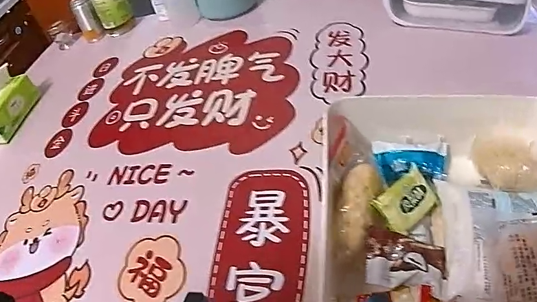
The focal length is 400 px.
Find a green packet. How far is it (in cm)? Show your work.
Location: (405, 204)
Edges: (392, 184), (422, 219)
Span in the image = sqrt((422 - 392)^2 + (219 - 184)^2) = 46 px
Physical span ≈ 4.2 cm
Distance = focal length * physical span / span in the image = 400 * 4.2 / 46 = 36.5 cm
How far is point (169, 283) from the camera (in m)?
0.377
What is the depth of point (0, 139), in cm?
57.5
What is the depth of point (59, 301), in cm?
38.1
